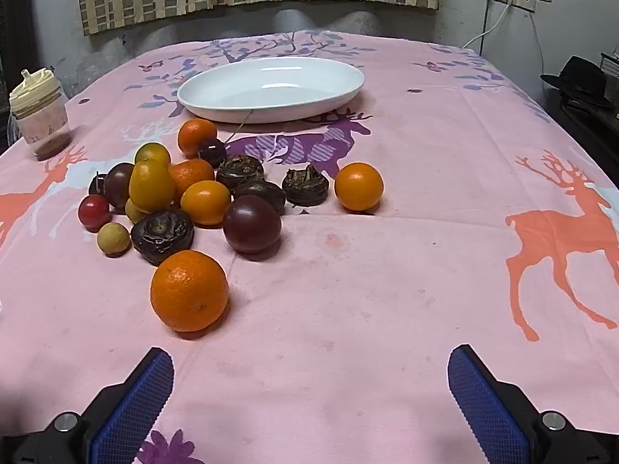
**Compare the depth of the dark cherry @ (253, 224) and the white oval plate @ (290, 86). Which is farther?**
the white oval plate

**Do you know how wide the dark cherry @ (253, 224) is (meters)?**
0.037 meters

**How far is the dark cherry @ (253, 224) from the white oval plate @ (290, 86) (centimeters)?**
34.7 centimeters

